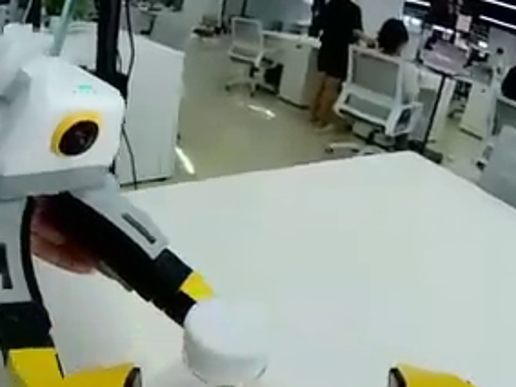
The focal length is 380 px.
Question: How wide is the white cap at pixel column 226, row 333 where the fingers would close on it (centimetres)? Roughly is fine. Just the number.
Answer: 3

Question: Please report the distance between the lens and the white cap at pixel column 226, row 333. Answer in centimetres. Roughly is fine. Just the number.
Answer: 13

